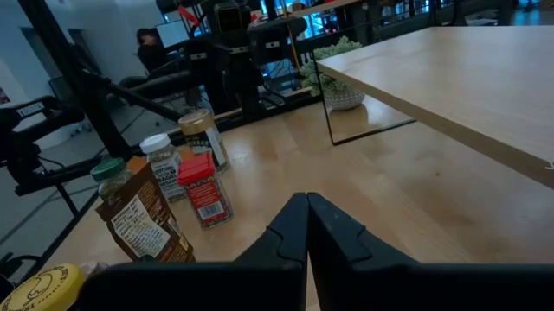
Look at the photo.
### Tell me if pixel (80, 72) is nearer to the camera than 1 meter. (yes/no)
Yes

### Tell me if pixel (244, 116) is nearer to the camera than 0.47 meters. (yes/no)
No

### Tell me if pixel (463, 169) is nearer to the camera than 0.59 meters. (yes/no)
Yes

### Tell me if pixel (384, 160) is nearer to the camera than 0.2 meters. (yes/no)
No

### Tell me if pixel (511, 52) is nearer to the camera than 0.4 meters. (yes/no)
Yes

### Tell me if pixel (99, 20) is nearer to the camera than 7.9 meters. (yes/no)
Yes

